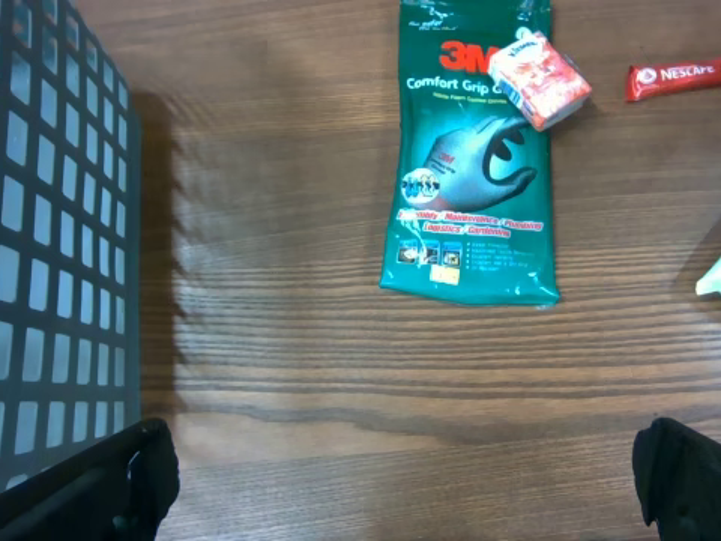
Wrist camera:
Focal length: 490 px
30 cm forward along the gripper axis — would that still leave it short of the grey basket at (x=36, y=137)? Return a boolean. Answer: False
How far across, left or right, is the grey basket from the jaws, in cm? Answer: 20.5 cm left
What's the image-vertical offset of the grey basket from the gripper's line in the wrist camera, in cm? Answer: 2.2 cm up
